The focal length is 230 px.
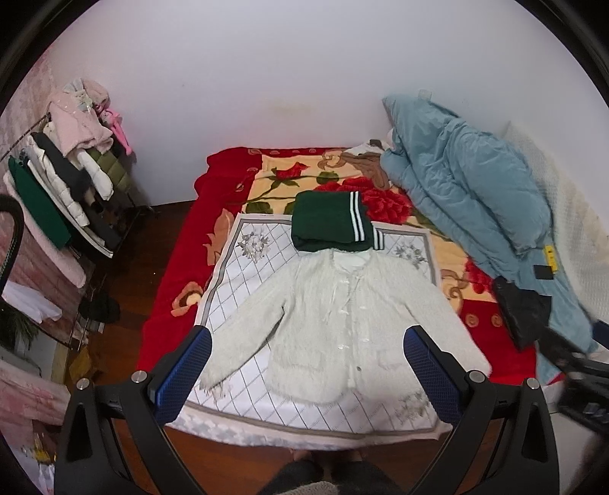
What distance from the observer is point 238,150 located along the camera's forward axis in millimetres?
1275

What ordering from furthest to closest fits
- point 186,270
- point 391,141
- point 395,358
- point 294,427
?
point 391,141 → point 186,270 → point 395,358 → point 294,427

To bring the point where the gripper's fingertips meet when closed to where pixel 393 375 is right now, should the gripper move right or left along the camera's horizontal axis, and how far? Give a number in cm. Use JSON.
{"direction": "right", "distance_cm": 24.8}

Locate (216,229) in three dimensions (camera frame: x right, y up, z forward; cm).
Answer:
(-38.5, 12.3, 92.0)

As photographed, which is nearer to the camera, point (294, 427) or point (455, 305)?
point (294, 427)

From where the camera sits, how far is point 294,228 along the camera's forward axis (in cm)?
81.3

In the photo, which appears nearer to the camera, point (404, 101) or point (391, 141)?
point (404, 101)

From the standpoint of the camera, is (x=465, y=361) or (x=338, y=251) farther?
(x=338, y=251)

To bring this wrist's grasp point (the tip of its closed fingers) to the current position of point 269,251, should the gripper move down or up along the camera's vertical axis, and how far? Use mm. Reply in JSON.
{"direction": "up", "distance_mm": 58}

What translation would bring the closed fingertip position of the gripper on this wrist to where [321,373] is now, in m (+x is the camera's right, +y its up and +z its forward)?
(0.041, -0.288, 0.458)

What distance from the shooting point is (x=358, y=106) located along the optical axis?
106.3 centimetres

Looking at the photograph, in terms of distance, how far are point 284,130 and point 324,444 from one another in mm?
1478

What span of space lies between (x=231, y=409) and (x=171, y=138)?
155.2 centimetres

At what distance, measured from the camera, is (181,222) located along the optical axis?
155.8cm

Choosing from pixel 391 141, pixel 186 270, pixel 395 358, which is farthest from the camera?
pixel 391 141

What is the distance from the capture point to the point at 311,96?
3.395 ft

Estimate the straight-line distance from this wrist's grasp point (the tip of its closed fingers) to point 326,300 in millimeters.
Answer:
613

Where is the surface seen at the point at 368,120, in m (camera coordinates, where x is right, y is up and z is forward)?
(0.354, 0.795, 1.128)

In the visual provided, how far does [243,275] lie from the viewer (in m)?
0.793

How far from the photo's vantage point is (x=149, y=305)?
46.44 inches

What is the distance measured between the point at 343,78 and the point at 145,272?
5.661 feet

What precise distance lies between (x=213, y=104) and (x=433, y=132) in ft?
3.915

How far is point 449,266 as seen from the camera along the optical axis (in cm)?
77.9

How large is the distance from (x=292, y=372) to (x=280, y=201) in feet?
2.363

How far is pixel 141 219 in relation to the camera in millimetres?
1612

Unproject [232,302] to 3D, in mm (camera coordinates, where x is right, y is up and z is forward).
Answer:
(-249, -147, 731)

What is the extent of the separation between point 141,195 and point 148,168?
0.315 meters
